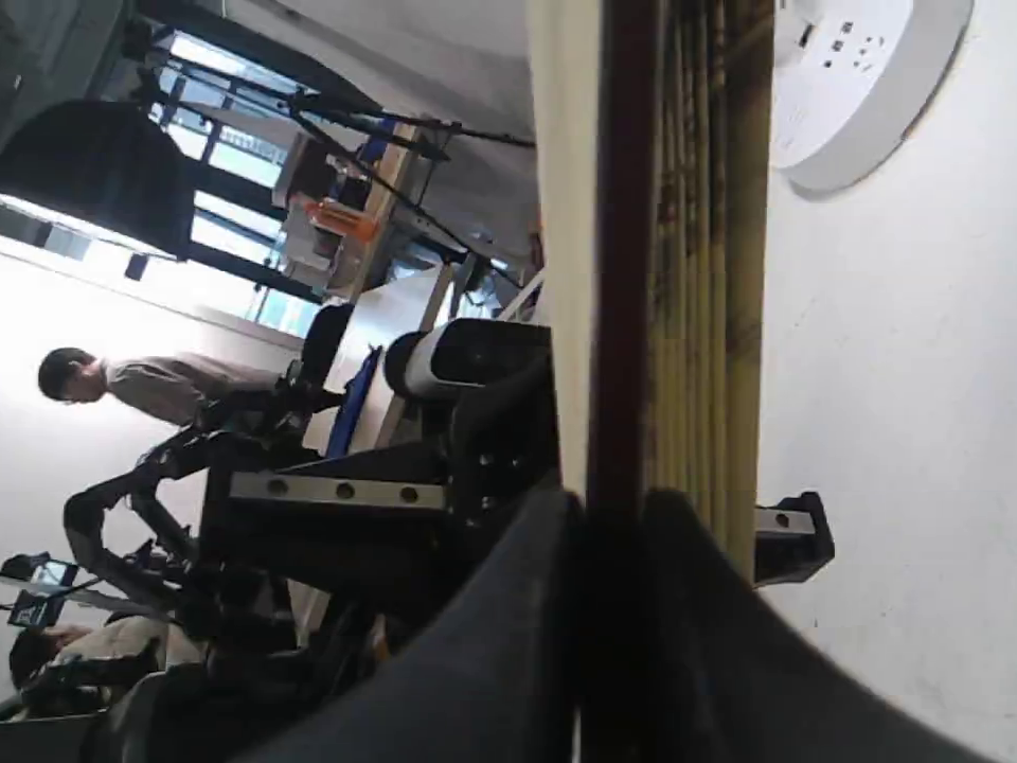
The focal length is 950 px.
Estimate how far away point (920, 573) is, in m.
0.36
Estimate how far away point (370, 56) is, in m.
2.74
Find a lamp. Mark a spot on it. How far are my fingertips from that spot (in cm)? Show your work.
Where the fingertips would meet: at (603, 557), depth ≈ 12.1 cm
Lamp: at (86, 173), depth ≈ 334.5 cm
Ahead = object depth - fingertip depth = 334.5 - 12.1 = 322.4 cm
Right of the fingertips ≈ -179.8 cm
Down from the fingertips ≈ -55.6 cm
Total distance = √(ahead² + right² + down²) = √(322.4² + (-179.8)² + (-55.6)²) = 373.3 cm
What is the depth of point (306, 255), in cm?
343.7
